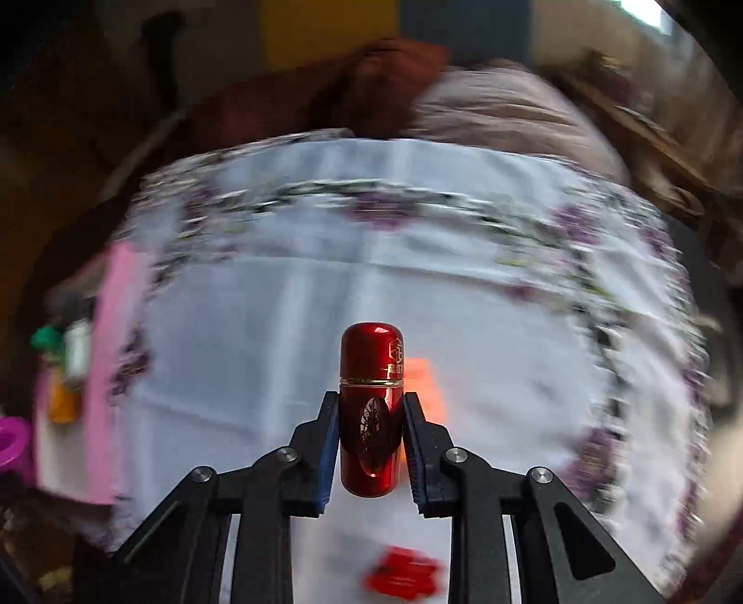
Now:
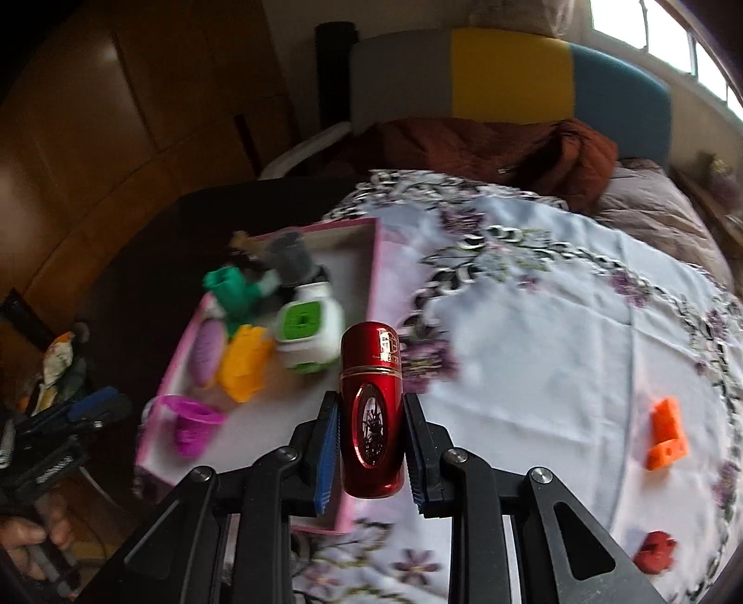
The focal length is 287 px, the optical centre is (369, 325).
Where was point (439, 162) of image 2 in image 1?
[234, 131]
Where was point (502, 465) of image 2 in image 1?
[182, 453]
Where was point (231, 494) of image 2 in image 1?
on the gripper
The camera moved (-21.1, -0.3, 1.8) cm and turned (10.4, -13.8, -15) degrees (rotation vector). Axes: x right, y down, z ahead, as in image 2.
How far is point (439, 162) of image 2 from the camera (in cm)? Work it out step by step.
Same point in image 1: (234, 131)
Lens distortion: too large to triangulate
Estimated depth ≈ 52.8 cm
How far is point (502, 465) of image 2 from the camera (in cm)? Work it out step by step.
Same point in image 1: (182, 453)
Lens distortion: too large to triangulate
Estimated depth ≈ 16.1 cm
